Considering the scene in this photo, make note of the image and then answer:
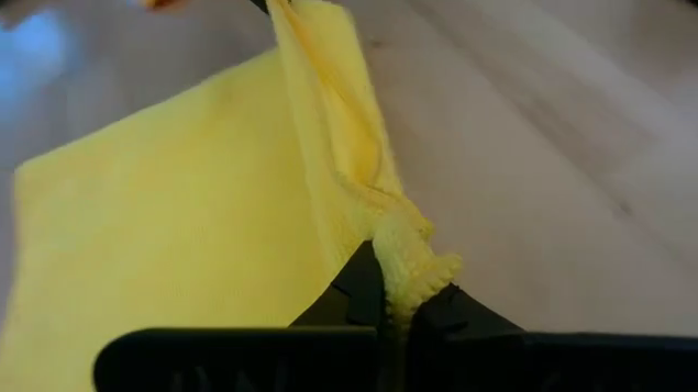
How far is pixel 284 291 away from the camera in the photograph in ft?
0.527

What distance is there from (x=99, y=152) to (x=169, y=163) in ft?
0.202

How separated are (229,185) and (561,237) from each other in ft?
0.523

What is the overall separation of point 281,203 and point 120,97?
0.551ft

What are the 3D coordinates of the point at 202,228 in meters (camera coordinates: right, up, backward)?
(-0.076, -0.017, -0.186)

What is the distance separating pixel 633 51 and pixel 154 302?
0.259 meters

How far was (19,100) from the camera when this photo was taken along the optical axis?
0.289 metres

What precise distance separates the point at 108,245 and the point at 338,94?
15.4cm

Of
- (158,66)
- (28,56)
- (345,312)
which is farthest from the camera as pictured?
(28,56)

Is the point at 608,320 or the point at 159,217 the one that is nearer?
the point at 608,320

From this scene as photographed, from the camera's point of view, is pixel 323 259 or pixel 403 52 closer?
pixel 323 259

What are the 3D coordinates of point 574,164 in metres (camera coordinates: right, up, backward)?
(0.096, 0.014, -0.150)

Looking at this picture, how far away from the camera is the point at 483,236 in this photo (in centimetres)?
14.8

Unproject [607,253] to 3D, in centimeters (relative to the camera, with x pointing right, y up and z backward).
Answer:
(9.8, -2.2, -13.3)

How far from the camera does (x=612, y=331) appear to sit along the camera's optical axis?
0.123 m

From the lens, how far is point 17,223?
229mm

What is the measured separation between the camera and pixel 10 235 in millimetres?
230

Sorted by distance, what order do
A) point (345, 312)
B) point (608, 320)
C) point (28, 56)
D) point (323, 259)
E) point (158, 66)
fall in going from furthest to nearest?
point (28, 56) > point (158, 66) > point (323, 259) > point (608, 320) > point (345, 312)

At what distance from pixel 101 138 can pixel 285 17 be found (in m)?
0.151

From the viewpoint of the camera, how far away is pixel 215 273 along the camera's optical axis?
6.83 inches

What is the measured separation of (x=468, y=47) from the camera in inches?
7.41

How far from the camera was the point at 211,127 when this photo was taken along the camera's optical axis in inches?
8.38

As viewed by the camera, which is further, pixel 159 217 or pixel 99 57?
pixel 99 57
